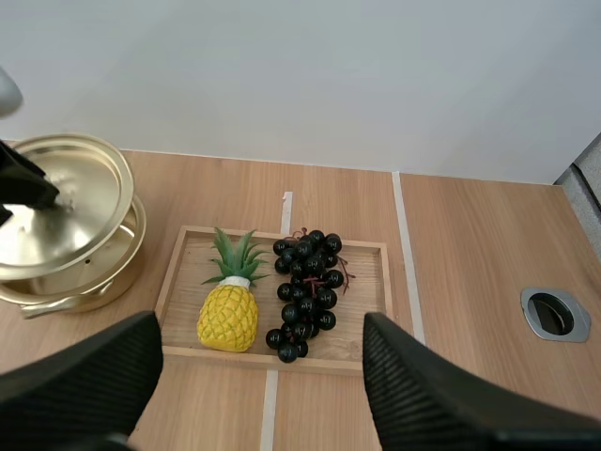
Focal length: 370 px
The distance between the lens and the point at <580, 125> is 483 millimeters.
Depth-wise, of the lifted lid at <66, 202> and the point at <140, 165>, the nearer is the lifted lid at <66, 202>.
The vector from the lifted lid at <66, 202> to the grapes at <308, 293> has a length of 262 millimeters.
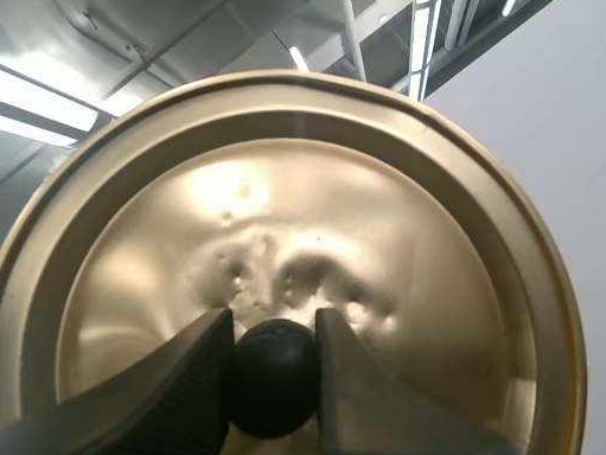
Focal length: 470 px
The distance between the lens and the golden lid at <293, 215> is 146 millimeters.
Depth-wise, of the point at <352, 34> and the point at <201, 27>, the nearer is the point at <201, 27>.
The vector from the golden lid at <293, 215> to the point at <201, 27> has a length of 2232 millimeters.
